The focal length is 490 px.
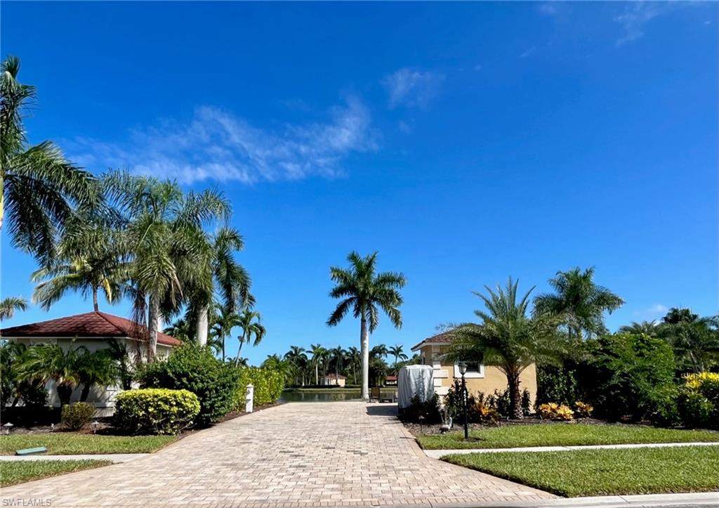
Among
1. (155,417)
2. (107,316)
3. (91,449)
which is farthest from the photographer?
(107,316)

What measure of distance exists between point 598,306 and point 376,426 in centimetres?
2259

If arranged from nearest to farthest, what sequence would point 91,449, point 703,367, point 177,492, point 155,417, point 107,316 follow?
point 177,492 < point 91,449 < point 155,417 < point 107,316 < point 703,367

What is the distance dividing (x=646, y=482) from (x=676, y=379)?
13.0 metres

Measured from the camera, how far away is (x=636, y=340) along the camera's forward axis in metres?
17.7

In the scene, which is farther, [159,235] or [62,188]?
[159,235]

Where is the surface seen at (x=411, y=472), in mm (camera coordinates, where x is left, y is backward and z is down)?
(-945, -8781, 3944)

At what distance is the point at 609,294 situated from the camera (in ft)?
107

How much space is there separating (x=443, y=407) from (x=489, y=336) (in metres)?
2.85

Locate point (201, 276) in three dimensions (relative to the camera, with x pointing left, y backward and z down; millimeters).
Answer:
(6185, -19078, 882)

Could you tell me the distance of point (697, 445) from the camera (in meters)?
11.3

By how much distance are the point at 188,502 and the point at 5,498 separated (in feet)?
9.08

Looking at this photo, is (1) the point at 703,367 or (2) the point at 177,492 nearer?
(2) the point at 177,492

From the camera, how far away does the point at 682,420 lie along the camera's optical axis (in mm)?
14734

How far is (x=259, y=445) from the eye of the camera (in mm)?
12117

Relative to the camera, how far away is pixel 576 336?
20.2 m

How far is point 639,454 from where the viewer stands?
393 inches

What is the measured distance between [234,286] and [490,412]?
15.6m

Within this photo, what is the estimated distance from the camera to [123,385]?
56.1 feet

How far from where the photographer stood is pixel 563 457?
9.66 meters

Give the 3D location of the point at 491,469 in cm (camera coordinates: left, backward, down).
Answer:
(-236, -867, 383)

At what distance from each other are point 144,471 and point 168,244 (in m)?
10.5

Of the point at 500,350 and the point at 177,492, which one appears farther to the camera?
the point at 500,350
